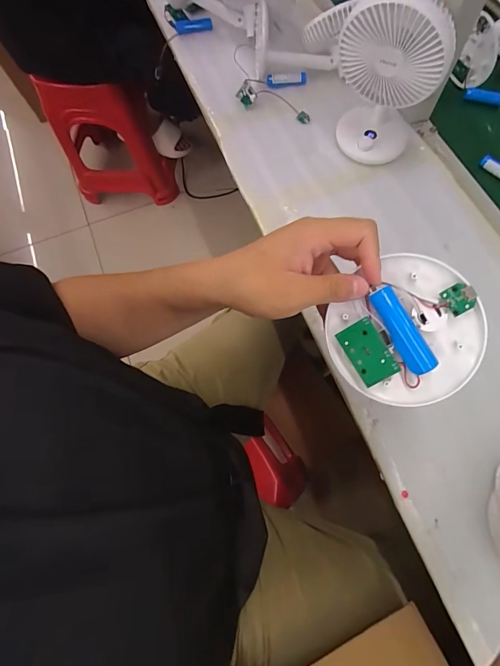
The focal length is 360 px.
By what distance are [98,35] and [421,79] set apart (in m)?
0.954

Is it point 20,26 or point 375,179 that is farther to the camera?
point 20,26

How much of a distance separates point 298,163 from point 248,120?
0.440 ft

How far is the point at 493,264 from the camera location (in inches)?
17.86

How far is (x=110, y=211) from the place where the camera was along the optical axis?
1482 millimetres

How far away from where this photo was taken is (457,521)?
39.3cm

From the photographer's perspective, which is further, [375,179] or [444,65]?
[375,179]

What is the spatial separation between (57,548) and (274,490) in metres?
0.518

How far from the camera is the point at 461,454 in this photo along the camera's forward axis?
0.421 metres

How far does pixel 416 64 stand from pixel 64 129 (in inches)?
49.83

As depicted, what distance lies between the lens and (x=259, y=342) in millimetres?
657

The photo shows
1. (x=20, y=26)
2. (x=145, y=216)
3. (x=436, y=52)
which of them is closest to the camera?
(x=436, y=52)

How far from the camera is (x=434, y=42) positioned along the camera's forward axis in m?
0.331

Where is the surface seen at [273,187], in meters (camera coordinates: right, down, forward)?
(0.039, -0.232, 0.541)

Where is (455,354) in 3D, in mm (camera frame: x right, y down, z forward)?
(148, 14, 248)

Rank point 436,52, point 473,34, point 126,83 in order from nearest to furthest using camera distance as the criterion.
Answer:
point 436,52 → point 473,34 → point 126,83

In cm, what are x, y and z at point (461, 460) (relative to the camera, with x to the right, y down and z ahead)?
(24.9, 14.6, 41.8)

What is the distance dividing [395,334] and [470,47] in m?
0.591

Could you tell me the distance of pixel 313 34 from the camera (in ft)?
1.692

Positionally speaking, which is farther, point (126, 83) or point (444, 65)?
point (126, 83)

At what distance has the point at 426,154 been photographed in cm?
51.3

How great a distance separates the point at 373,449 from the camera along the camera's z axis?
0.421m

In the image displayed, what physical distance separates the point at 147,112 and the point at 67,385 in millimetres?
1289
